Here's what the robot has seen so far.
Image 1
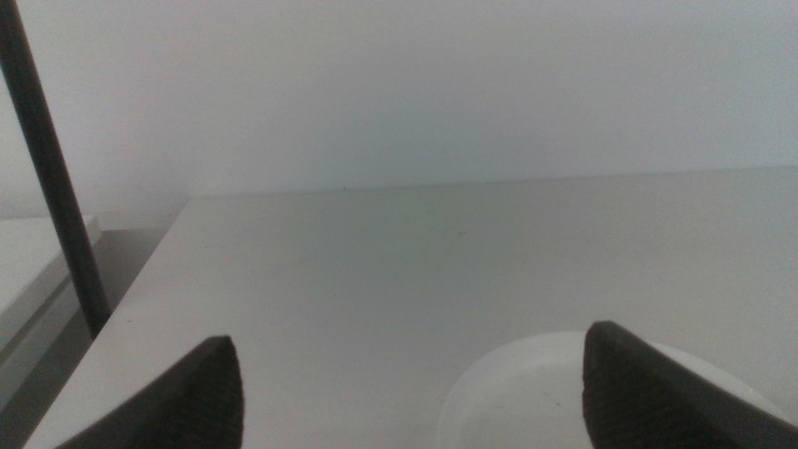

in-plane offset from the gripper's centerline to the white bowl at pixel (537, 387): Right 8 cm, down 15 cm.
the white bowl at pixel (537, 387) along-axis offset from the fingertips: 18 cm.
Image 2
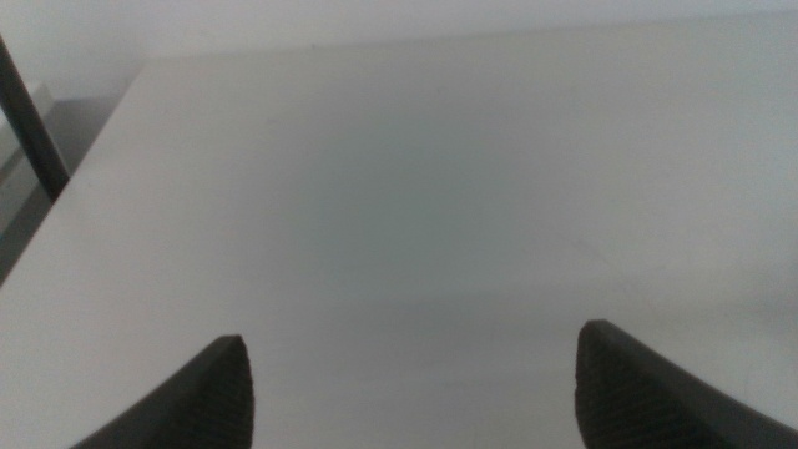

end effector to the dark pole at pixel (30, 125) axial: 30 cm.
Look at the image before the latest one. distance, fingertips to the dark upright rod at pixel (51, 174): 37 cm.
